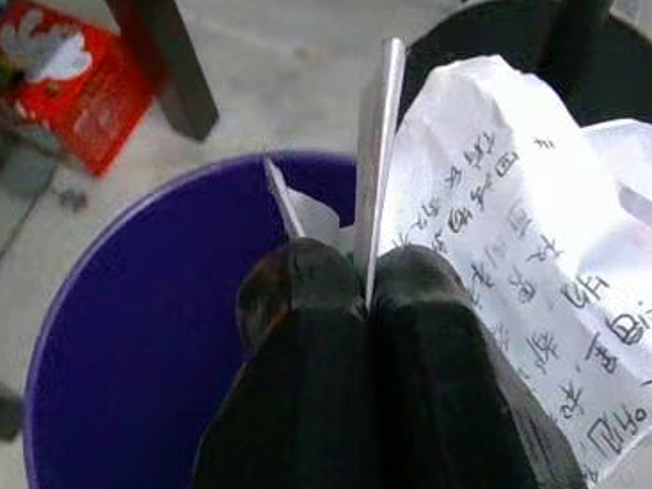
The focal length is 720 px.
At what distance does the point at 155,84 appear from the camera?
0.687m

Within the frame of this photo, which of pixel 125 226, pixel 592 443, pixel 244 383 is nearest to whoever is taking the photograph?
pixel 244 383

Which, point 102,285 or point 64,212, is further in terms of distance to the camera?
point 64,212

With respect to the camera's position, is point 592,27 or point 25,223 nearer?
point 592,27

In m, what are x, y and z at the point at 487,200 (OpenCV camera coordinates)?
(0.028, -0.008, 0.126)

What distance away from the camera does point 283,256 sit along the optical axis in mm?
90

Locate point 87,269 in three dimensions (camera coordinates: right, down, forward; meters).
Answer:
(-0.128, 0.014, 0.381)

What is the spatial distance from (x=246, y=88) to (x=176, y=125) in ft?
0.296

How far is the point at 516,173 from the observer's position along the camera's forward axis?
0.124 meters

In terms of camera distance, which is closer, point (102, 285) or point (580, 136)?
point (580, 136)

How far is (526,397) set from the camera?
0.069 meters

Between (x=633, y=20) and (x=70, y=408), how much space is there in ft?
2.309

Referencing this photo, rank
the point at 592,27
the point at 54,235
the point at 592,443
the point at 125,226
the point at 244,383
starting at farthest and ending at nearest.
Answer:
the point at 54,235 → the point at 592,27 → the point at 125,226 → the point at 592,443 → the point at 244,383

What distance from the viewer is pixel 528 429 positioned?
0.212ft

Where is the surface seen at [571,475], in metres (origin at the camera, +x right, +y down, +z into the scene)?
(0.022, 0.020, 0.065)

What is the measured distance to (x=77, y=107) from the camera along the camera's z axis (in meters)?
0.679

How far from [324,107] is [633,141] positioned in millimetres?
656

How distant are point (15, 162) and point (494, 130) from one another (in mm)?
729

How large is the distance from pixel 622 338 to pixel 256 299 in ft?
0.209

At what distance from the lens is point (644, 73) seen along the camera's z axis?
74.6 cm

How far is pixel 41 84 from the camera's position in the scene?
670mm

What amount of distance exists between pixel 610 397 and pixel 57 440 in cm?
31.9

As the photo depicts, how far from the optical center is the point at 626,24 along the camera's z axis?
76.8 centimetres
